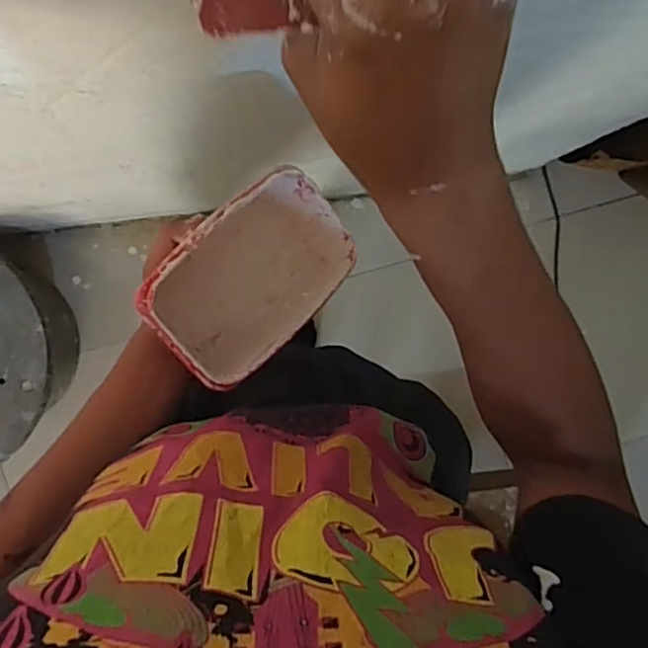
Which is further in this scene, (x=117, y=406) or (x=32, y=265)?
(x=32, y=265)

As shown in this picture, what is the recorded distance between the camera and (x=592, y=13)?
54.6 centimetres

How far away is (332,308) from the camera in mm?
1502

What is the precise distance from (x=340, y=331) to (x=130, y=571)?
1210mm

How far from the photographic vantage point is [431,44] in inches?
8.78

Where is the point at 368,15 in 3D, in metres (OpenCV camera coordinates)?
(0.015, -0.102, 0.210)

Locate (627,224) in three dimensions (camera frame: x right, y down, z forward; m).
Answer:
(0.782, -0.256, 1.637)

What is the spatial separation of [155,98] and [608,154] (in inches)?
34.81

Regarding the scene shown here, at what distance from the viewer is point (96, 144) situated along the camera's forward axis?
2.573 feet

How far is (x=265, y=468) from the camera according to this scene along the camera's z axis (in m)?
0.387

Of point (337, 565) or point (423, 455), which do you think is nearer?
point (337, 565)

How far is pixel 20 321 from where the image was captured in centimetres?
117.5

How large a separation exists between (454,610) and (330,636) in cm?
6.1

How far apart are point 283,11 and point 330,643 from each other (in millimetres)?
247

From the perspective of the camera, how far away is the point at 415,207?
0.281 meters

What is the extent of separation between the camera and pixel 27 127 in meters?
0.681

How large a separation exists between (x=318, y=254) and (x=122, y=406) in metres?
0.199

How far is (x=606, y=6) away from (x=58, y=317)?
126.9cm

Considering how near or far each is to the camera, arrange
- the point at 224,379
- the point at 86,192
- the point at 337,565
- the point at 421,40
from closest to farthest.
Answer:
the point at 421,40
the point at 337,565
the point at 224,379
the point at 86,192

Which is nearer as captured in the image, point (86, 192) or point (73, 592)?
point (73, 592)

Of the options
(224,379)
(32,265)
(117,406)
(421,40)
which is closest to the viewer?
(421,40)

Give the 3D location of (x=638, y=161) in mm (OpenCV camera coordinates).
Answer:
(543, -280, 1096)

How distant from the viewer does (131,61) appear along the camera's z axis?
20.83 inches
